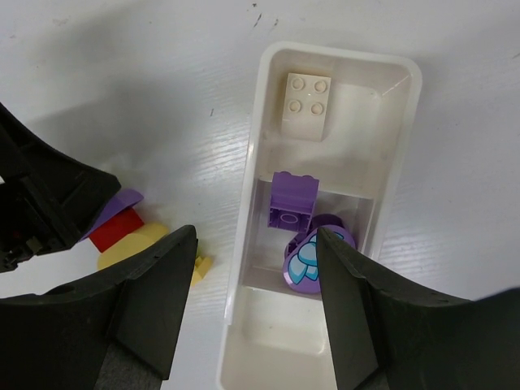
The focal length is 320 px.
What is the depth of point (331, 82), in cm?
24.6
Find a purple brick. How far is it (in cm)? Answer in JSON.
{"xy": [292, 207], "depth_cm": 22.1}
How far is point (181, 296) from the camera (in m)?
0.12
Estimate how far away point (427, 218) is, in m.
0.27
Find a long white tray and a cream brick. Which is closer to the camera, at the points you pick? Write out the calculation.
Long white tray: pixel (402, 122), depth ≈ 19.5 cm
Cream brick: pixel (306, 106), depth ≈ 23.7 cm
Comparison: 19.5 < 23.7
Closer: long white tray
